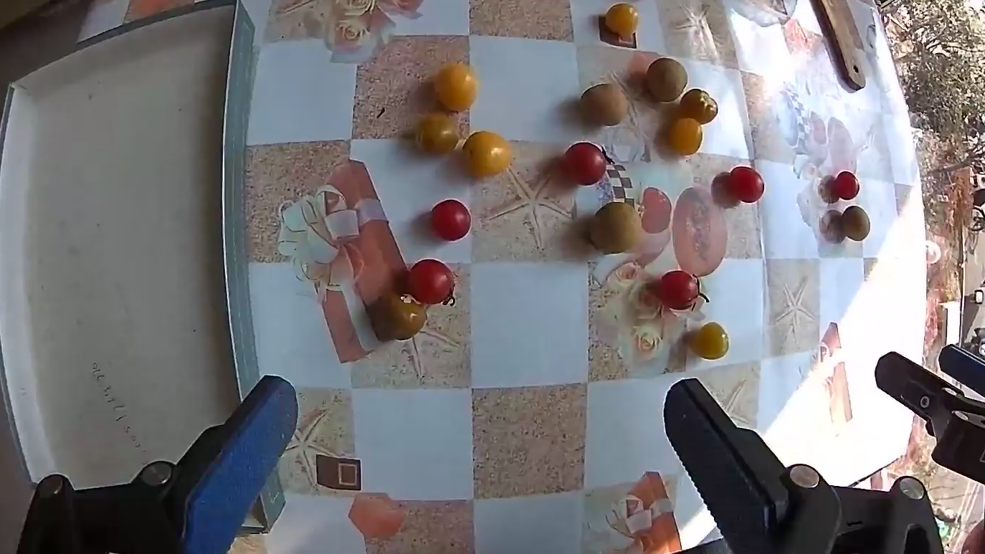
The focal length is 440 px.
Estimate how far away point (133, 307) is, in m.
0.202
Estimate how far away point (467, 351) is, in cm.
22.8
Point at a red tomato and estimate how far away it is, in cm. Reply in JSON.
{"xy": [428, 282], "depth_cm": 21.2}
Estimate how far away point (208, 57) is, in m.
0.219
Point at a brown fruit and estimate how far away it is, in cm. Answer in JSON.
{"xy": [615, 227], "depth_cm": 21.8}
